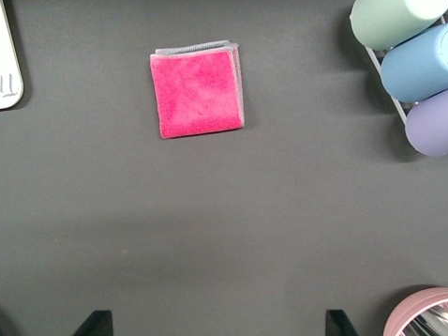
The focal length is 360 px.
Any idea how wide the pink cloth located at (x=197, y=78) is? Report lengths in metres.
Approx. 0.119 m.

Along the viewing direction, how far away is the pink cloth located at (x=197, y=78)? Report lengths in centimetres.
Approx. 50.6 cm.

